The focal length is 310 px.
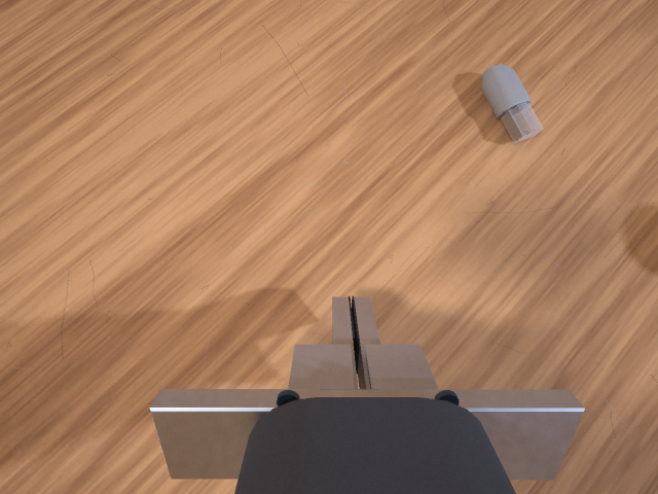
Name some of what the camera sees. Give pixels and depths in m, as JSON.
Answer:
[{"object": "plug", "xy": [510, 102], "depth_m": 0.150}]

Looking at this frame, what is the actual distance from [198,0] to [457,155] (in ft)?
0.54

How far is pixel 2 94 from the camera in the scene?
158 millimetres

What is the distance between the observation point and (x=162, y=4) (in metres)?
0.17

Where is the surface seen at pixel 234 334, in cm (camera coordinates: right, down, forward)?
(-4.1, 3.8, 13.6)

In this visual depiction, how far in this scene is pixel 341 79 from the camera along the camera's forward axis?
16.5 centimetres

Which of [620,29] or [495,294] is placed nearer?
[495,294]

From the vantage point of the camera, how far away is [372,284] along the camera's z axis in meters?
0.14

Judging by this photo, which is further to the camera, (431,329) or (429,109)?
(429,109)

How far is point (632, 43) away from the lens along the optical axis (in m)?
0.17

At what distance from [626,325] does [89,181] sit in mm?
255

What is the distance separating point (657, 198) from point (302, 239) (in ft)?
0.57

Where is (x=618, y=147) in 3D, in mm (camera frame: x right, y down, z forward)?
(147, -50, 160)

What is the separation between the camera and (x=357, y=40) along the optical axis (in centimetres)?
17.0

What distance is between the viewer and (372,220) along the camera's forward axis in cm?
14.8

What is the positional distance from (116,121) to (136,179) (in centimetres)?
3.3

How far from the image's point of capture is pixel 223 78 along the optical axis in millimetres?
163

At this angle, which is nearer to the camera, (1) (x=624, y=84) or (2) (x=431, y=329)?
(2) (x=431, y=329)
